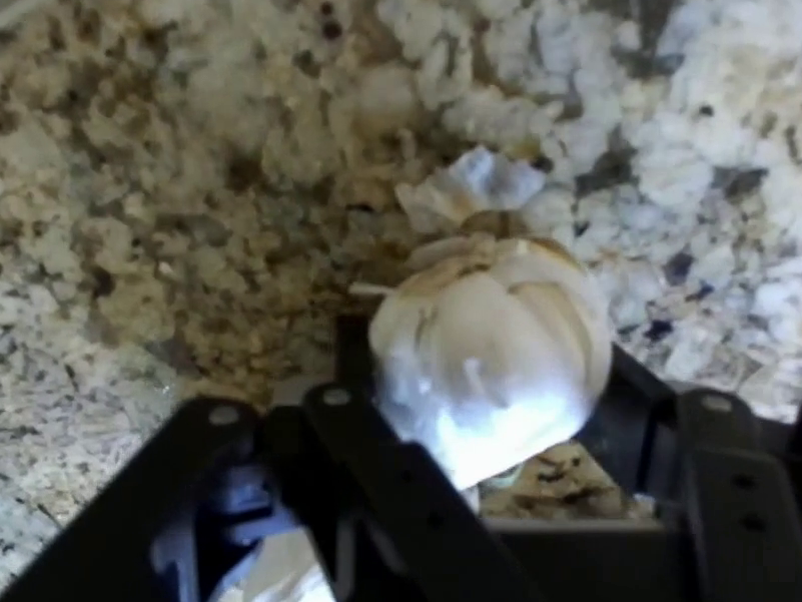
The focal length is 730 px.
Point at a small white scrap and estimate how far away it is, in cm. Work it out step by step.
Position in the image: (488, 182)
Endpoints: (410, 221), (527, 163)
Apparent span = sqrt((527 - 410)^2 + (221 - 163)^2) = 131 px
True span ≈ 2.7 cm
Depth = focal length * true span / apparent span = 730 * 2.7 / 131 = 15.0 cm
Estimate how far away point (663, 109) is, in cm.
14.2
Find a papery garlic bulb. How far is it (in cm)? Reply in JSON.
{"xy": [488, 328], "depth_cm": 13.2}
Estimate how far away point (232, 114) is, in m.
0.155
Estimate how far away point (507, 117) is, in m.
0.147
